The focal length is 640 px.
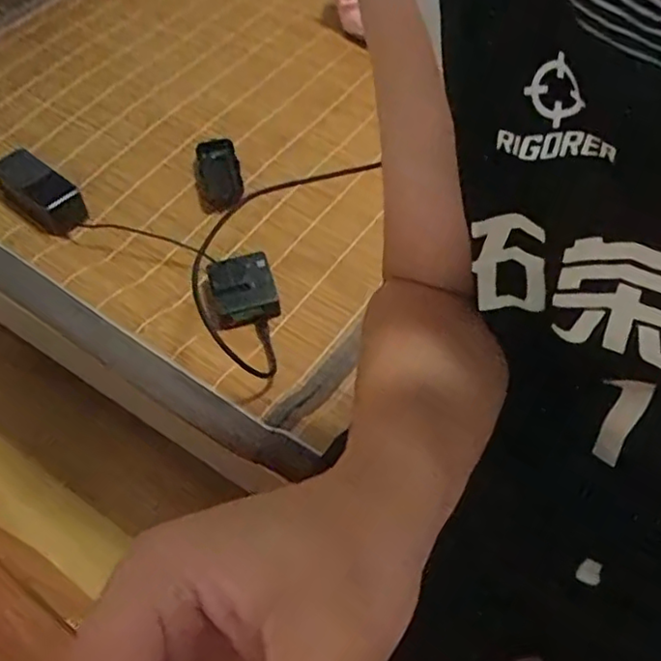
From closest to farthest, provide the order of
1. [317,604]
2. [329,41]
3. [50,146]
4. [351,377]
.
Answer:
[317,604] → [351,377] → [50,146] → [329,41]

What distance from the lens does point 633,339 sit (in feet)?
1.033

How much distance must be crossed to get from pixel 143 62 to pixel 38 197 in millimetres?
339

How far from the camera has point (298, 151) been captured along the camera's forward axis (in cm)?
87.6

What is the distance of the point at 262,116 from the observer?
0.925 m

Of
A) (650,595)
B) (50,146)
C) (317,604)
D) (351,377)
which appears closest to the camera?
(317,604)

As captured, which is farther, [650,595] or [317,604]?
[650,595]

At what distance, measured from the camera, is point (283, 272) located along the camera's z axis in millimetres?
766

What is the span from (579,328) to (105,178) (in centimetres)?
72.5

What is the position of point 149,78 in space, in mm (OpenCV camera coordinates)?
(-274, -381, 976)

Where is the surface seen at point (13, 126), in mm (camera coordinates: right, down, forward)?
(-467, -301, 949)

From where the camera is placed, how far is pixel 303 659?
150 millimetres

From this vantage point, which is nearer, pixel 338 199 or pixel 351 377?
pixel 351 377

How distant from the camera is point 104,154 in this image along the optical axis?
89.5 centimetres

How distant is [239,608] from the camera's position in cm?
15.9

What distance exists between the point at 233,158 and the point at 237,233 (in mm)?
116

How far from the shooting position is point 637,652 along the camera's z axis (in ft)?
1.362

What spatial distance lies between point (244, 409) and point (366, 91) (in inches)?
20.28

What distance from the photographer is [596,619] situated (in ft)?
1.394

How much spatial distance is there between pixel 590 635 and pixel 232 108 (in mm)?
806

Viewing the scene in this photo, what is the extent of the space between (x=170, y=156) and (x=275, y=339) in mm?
338

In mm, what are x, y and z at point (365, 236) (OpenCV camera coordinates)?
(44, -117, 801)
